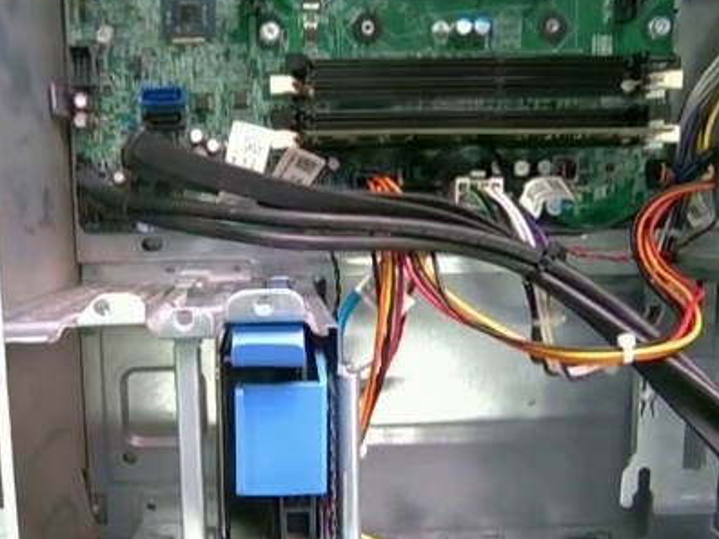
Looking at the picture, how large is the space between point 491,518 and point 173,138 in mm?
222

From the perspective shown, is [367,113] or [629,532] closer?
[367,113]

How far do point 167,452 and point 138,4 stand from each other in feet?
0.62

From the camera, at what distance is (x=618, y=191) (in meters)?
0.32

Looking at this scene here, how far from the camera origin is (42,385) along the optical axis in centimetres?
24.6

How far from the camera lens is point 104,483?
30.7cm

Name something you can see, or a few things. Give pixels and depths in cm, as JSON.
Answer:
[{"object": "disk", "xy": [278, 409], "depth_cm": 16.1}, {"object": "metal drive cage", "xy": [115, 309], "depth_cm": 15.4}]

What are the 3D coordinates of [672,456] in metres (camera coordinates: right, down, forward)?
(0.117, 0.071, 0.280)

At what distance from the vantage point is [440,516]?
1.089 ft

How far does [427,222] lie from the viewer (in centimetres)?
24.1

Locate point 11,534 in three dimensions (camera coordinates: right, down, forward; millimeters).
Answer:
(-76, 58, 146)

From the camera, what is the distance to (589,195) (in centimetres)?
31.5

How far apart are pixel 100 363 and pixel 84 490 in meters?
0.06

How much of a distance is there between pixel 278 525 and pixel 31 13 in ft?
0.65

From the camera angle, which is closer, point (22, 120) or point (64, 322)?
point (64, 322)

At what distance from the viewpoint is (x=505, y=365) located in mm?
332

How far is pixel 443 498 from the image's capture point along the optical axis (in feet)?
1.09

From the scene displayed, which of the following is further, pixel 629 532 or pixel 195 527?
pixel 629 532
